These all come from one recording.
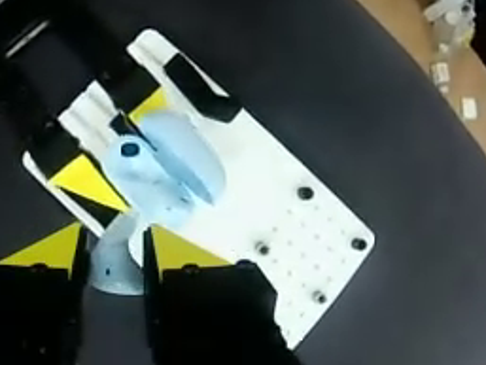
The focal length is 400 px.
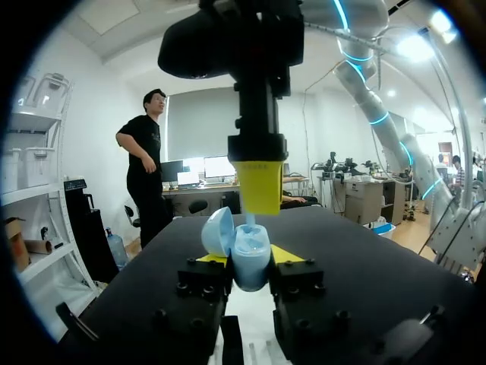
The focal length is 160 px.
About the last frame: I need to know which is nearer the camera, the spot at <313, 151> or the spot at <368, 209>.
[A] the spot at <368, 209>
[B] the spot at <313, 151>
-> [A]
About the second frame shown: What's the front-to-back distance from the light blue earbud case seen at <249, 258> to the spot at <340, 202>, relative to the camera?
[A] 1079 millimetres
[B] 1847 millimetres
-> [B]
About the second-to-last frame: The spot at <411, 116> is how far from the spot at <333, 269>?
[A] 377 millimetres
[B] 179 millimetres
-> [B]
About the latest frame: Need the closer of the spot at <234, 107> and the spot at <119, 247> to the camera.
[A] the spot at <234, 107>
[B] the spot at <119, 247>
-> [B]
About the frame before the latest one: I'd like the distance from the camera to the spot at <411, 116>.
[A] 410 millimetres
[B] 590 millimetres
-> [A]
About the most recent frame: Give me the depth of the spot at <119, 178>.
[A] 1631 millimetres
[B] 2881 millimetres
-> [A]
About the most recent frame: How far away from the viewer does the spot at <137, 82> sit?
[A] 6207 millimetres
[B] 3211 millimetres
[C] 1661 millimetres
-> [C]
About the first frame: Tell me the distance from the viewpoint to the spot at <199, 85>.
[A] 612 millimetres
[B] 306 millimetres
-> [B]
